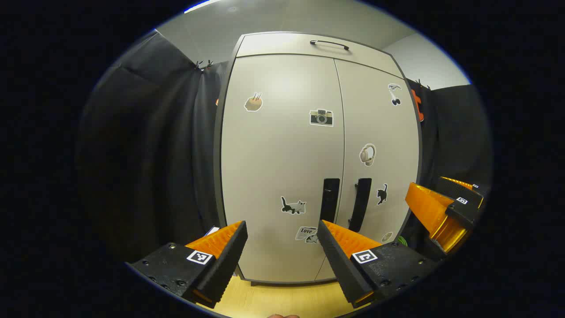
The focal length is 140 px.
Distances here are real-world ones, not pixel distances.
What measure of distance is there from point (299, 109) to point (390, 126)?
0.23 meters

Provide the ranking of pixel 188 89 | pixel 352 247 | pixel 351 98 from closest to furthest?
pixel 352 247 < pixel 351 98 < pixel 188 89

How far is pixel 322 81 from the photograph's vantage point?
0.856ft

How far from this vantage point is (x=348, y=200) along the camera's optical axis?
264 mm

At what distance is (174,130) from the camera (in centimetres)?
57.4

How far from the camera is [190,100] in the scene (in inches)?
26.28

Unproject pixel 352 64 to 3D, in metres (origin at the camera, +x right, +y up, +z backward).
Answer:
(0.184, 0.287, -0.256)

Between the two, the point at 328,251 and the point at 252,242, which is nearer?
the point at 328,251

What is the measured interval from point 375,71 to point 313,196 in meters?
0.42

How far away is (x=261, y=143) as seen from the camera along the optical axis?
26.7cm

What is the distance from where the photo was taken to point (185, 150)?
2.229 feet

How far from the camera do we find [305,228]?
272 mm

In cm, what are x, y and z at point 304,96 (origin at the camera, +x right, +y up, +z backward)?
(4.5, 14.9, -26.2)

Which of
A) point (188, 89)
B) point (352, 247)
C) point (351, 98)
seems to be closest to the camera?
point (352, 247)

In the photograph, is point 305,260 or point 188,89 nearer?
point 305,260

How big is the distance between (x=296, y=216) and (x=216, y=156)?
8.56 inches

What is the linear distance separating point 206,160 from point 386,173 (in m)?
0.84

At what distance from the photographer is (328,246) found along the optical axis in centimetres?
9.8

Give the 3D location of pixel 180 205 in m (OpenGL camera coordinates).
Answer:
(-0.568, -0.288, -0.596)

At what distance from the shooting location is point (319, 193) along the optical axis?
0.873 feet

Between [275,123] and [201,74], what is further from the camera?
[201,74]

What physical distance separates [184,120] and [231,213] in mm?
709

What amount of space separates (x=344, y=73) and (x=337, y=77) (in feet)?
0.09
